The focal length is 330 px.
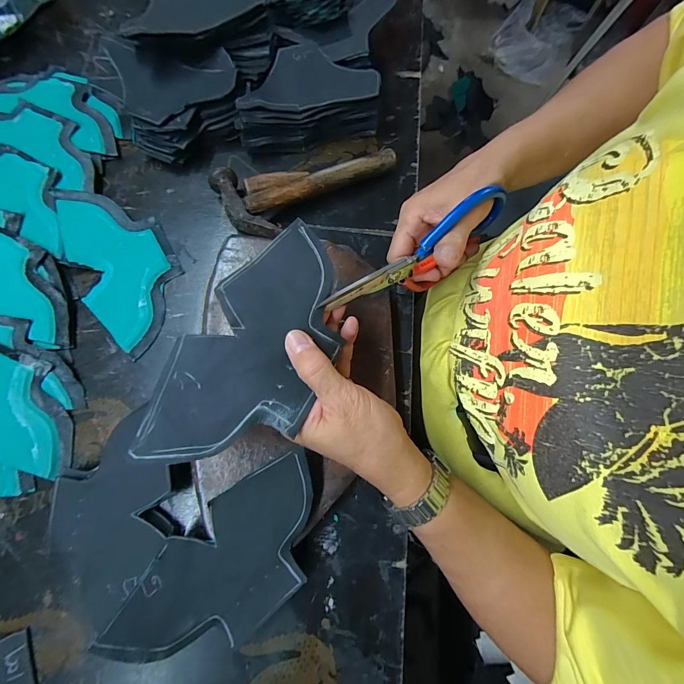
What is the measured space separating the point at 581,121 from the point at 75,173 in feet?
1.596

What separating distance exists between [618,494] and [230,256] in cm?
33.1

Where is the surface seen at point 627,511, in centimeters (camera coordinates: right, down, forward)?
(13.1, 7.8, 15.4)

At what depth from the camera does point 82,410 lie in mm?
303

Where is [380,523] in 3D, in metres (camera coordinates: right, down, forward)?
(0.033, 0.154, 0.284)

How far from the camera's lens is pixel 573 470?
0.173 meters

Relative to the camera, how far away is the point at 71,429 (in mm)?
298

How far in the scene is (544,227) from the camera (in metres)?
0.218

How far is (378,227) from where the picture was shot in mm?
357

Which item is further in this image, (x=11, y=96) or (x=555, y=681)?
(x=11, y=96)

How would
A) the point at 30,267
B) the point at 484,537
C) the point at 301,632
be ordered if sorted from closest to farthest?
the point at 484,537
the point at 301,632
the point at 30,267

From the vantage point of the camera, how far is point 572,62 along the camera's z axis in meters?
1.070

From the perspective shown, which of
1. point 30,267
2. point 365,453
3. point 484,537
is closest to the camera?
point 365,453

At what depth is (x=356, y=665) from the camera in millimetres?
259

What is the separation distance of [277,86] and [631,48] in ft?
1.025

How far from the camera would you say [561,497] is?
0.180 meters

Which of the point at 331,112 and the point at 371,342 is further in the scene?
the point at 331,112

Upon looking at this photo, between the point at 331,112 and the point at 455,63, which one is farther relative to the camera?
the point at 455,63

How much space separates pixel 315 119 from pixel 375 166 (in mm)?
81

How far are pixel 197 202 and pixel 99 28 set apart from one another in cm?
29.2

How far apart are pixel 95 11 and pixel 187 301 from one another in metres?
0.426

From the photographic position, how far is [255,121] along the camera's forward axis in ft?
1.128

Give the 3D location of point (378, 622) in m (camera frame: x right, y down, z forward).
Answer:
(0.029, 0.224, 0.267)
